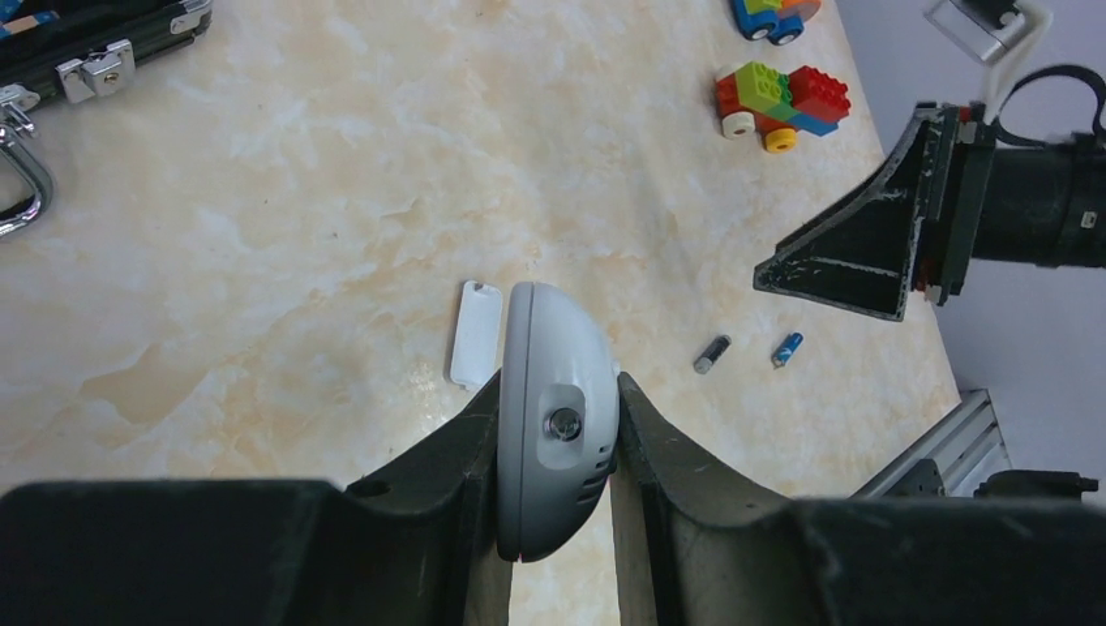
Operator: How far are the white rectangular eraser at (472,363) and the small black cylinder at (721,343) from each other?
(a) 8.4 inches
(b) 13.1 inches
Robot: (a)
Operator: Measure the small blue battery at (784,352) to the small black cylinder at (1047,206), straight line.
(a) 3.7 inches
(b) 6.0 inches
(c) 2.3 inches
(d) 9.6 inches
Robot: (d)
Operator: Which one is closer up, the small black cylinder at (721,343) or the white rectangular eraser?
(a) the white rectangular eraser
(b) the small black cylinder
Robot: (a)
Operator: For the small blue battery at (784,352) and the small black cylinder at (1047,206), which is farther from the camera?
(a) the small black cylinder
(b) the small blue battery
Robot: (b)
